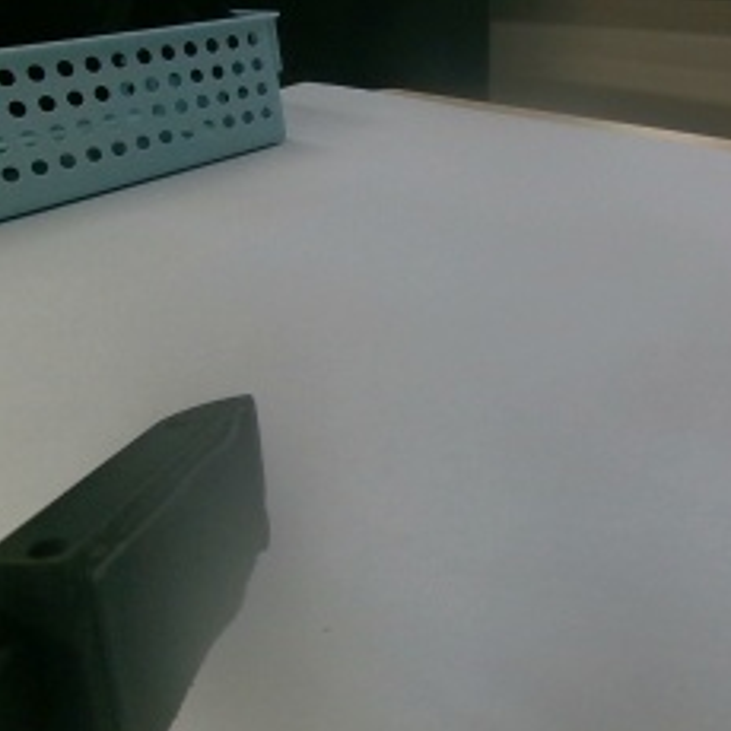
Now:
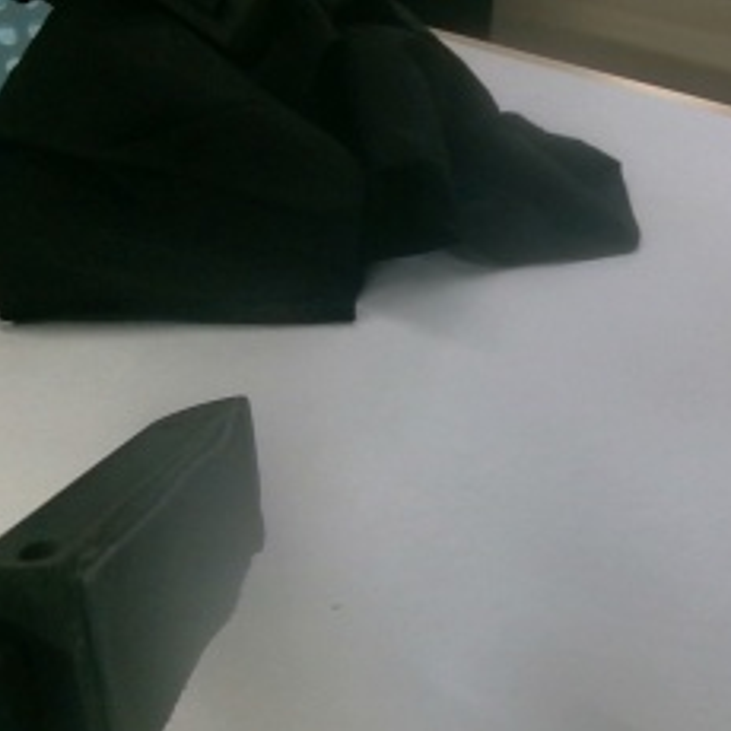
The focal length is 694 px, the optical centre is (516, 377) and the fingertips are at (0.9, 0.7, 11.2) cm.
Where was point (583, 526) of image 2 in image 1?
[575, 536]
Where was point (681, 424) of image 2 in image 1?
[672, 432]
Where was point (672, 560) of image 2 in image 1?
[663, 566]
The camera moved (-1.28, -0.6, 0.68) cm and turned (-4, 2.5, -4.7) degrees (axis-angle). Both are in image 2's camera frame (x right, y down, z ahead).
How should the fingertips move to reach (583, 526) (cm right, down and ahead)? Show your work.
In image 1: (575, 536)
Lens distortion: small
Without the rotation = (575, 536) rotated by (4, -2.5, 4.7) degrees = (533, 488)
Shift in x = 533 - 583 = -50 px
Pixels from centre = 533 - 516 = 17 px
Depth = (focal length · move right - pixels from centre · move ahead) / shift = (694 · (-1.28) - 17 · 0.68) / (-50) = (-888.32 - 11.56) / (-50) = -899.88 / (-50) = 18.0 cm
Right of the camera = (x - centre x) · depth / focal length = (583 - 516) · 18.0 / 694 = 1.7 cm
Down from the camera = (y - centre y) · depth / focal length = (526 - 377) · 18.0 / 694 = 3.9 cm
Offset = (right, down, depth) - fingertips = (1.7, 3.9, 18.0) - (0.9, 0.7, 11.2) = (0.8, 3.2, 6.8) cm
Between the fingers? no
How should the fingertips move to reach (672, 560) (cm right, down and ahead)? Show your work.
In image 1: (663, 566)
Lens distortion: small
Without the rotation = (663, 566) rotated by (4, -2.5, 4.7) degrees = (616, 523)
Shift in x = 616 - 672 = -56 px
Pixels from centre = 616 - 516 = 100 px
Depth = (focal length · move right - pixels from centre · move ahead) / shift = (694 · (-1.28) - 100 · 0.68) / (-56) = (-888.32 - 68) / (-56) = -956.32 / (-56) = 17.1 cm
Right of the camera = (x - centre x) · depth / focal length = (672 - 516) · 17.1 / 694 = 3.8 cm
Down from the camera = (y - centre y) · depth / focal length = (560 - 377) · 17.1 / 694 = 4.5 cm
Offset = (right, down, depth) - fingertips = (3.8, 4.5, 17.1) - (0.9, 0.7, 11.2) = (2.9, 3.8, 5.9) cm
Between the fingers? no
